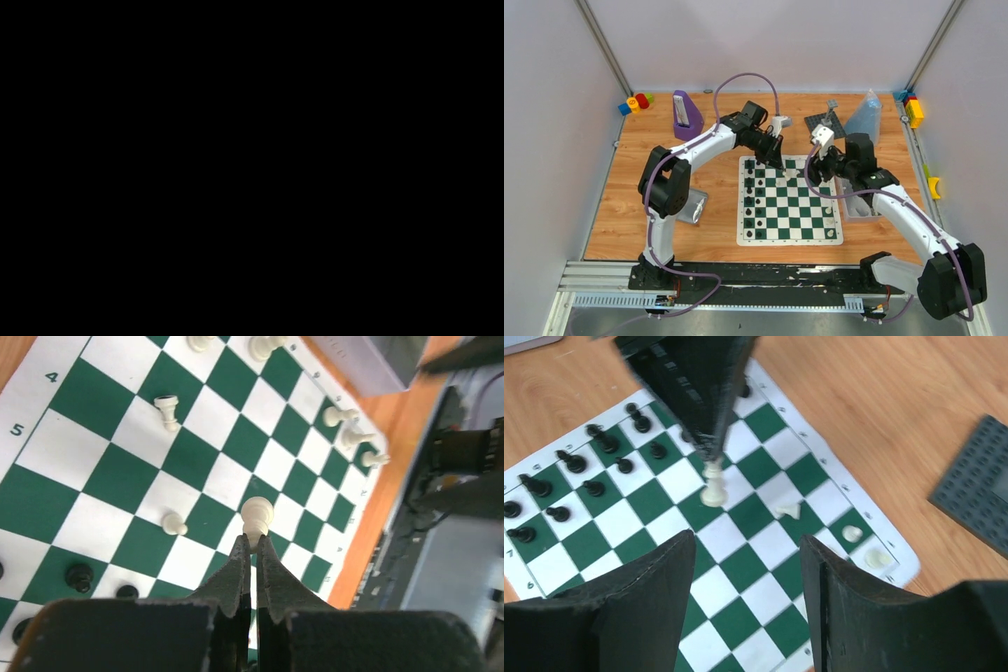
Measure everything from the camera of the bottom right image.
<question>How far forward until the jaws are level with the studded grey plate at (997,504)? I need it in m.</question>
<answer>Roughly 0.120 m</answer>
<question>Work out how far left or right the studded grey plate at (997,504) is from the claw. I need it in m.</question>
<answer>0.260 m to the right</answer>
